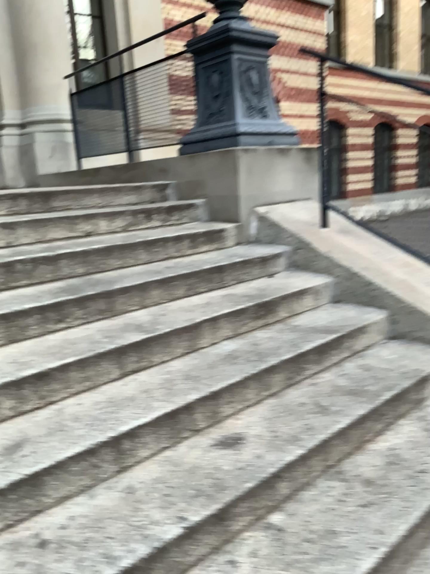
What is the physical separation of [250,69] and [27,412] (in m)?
2.67

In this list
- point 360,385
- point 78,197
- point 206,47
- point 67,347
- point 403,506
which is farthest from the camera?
point 206,47

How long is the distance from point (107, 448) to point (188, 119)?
2973 millimetres

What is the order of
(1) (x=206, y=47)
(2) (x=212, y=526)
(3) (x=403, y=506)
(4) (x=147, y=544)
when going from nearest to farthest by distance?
(4) (x=147, y=544) → (2) (x=212, y=526) → (3) (x=403, y=506) → (1) (x=206, y=47)

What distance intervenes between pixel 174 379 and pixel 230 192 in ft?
5.07

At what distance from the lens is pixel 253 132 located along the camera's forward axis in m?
3.20

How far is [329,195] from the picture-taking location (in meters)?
2.93

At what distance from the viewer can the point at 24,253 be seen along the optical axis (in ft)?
7.37

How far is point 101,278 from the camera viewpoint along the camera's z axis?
7.18 ft

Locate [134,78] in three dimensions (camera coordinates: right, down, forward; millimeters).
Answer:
(-724, -1835, 4348)

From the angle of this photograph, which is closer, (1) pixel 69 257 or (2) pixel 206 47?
(1) pixel 69 257

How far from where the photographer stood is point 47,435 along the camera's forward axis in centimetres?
144

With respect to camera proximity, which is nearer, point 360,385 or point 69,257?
point 360,385

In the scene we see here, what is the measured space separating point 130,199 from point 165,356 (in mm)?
1433

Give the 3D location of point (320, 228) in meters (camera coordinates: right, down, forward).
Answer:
(0.67, -0.33, 3.00)

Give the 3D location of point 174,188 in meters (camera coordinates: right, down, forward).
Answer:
(-0.27, -0.64, 3.33)

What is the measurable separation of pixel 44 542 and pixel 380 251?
7.49 feet

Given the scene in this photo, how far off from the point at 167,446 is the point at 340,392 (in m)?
0.76

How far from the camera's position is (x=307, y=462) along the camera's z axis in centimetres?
161

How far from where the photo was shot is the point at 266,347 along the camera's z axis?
2.08 m

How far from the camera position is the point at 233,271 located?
2.62 meters

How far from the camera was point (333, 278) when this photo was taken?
2.61m

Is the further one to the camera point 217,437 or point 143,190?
point 143,190
